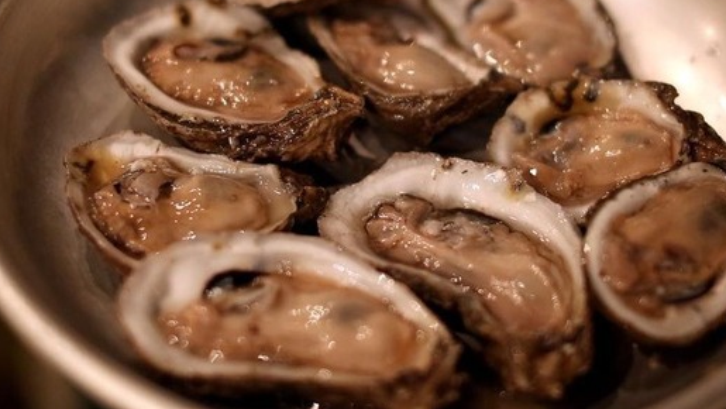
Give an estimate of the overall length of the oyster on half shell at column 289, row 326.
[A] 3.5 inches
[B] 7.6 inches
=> [A] 3.5 inches
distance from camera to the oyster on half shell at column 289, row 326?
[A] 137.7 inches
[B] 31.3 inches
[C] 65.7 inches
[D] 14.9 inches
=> [D] 14.9 inches
